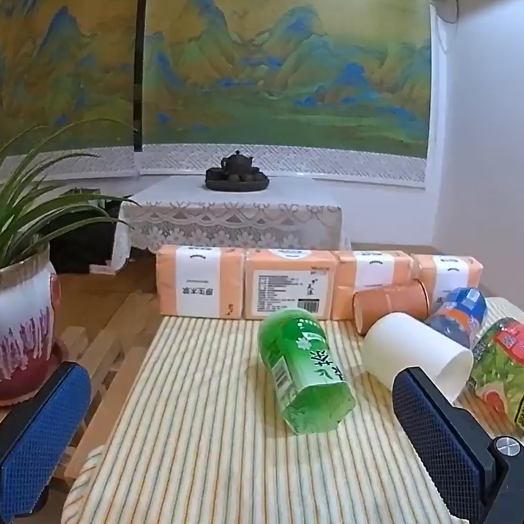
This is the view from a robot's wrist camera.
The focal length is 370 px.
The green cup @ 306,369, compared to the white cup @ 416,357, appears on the left side in the image.
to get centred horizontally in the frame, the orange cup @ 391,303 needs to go left.
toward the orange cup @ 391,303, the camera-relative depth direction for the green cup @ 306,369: farther
